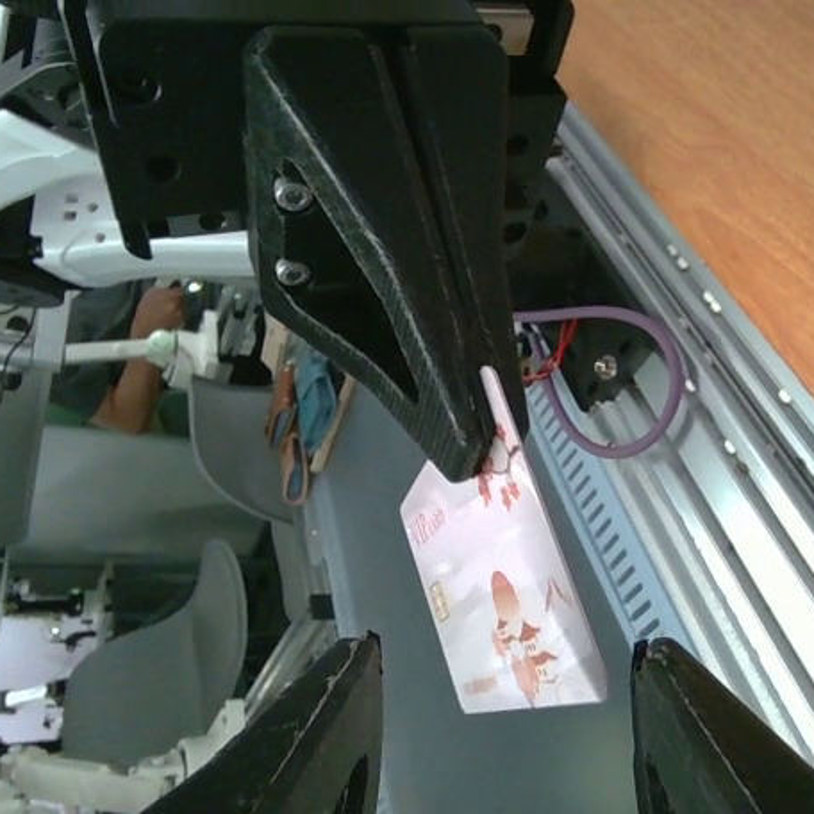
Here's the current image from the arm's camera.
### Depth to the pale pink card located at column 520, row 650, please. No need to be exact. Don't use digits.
twelve centimetres

